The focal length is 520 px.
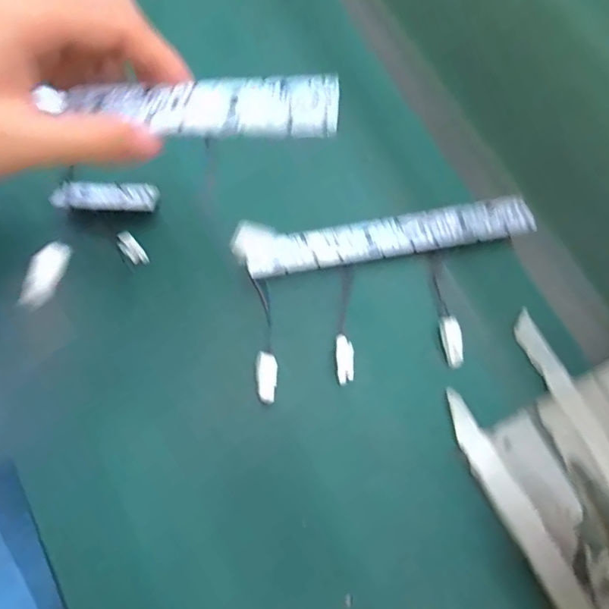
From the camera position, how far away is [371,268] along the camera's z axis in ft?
1.192

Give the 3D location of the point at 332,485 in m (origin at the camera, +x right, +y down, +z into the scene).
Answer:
(0.021, 0.136, 0.394)

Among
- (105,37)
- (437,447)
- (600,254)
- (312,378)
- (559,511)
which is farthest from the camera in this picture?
(600,254)

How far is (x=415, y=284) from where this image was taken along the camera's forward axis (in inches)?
14.03

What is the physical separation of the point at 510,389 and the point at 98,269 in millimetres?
296

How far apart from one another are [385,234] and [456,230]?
0.151ft

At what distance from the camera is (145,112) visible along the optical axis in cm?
23.9

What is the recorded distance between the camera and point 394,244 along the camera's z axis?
1.134ft

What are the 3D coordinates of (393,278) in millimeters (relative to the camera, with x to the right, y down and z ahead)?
(61, -18, 360)

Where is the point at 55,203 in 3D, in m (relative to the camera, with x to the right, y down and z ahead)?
(-0.165, -0.067, 0.348)

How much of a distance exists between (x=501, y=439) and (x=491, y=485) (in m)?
0.028

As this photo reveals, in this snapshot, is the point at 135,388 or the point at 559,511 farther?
the point at 135,388

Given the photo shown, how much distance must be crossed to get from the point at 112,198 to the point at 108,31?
0.473ft

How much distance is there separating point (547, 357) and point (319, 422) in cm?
16.4

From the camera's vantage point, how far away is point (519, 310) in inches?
13.57

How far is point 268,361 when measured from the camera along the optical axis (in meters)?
0.323

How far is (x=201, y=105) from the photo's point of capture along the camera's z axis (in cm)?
23.8

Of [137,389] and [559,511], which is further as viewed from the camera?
[137,389]

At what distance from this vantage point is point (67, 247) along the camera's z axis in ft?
1.203

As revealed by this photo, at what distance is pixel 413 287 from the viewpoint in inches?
14.06

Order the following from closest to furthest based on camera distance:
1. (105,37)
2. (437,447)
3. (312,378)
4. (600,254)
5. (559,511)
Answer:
(105,37), (559,511), (437,447), (312,378), (600,254)

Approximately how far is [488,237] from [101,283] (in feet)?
0.903

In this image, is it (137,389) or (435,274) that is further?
(137,389)
